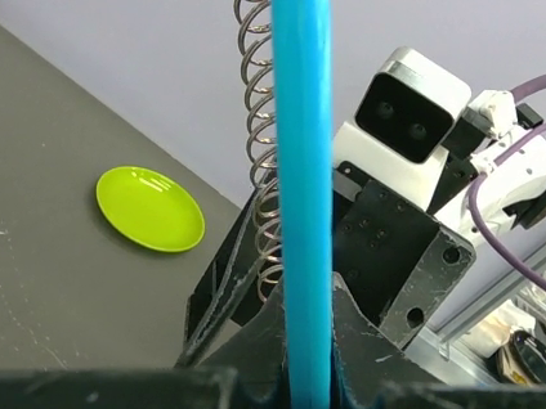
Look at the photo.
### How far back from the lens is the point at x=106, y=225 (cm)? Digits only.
63.2

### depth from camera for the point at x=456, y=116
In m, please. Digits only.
0.216

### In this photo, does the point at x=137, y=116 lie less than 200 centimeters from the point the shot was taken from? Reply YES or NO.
YES.

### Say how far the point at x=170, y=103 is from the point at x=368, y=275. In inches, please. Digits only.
26.8

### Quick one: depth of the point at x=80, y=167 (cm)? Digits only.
68.2

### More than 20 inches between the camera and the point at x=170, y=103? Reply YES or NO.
YES.

